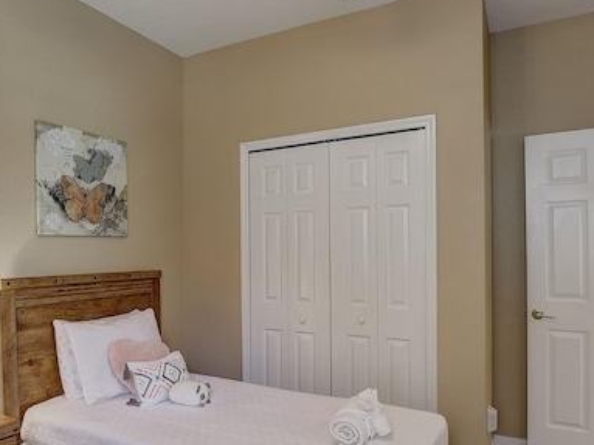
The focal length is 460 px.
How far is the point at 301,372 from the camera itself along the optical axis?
317cm

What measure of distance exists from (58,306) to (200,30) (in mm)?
2107

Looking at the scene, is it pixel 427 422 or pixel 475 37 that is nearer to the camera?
pixel 427 422

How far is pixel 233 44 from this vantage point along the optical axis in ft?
11.6

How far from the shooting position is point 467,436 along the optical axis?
8.64 ft

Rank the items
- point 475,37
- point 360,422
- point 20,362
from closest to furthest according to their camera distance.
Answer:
point 360,422 → point 20,362 → point 475,37

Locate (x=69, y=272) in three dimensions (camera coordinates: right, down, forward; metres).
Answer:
(-1.37, 0.30, 2.67)

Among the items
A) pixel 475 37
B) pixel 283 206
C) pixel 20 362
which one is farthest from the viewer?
pixel 283 206

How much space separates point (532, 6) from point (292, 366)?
2889 mm

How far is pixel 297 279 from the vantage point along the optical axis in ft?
10.6

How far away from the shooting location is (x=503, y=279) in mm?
3356

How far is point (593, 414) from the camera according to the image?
294 centimetres

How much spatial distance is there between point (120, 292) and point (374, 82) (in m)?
2.15

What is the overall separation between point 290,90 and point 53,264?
1.94 m

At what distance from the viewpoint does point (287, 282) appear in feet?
10.7

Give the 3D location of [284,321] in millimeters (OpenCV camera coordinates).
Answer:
(-95, 722, 3245)

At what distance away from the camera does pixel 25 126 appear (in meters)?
2.51

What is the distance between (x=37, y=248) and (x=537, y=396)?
3302mm

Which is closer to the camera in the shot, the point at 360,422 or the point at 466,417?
the point at 360,422

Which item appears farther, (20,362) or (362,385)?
(362,385)

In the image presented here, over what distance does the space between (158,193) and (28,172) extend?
1024 mm

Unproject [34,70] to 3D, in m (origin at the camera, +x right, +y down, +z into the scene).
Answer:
(-1.48, -0.85, 2.58)

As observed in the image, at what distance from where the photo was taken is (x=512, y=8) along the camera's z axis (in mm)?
3196
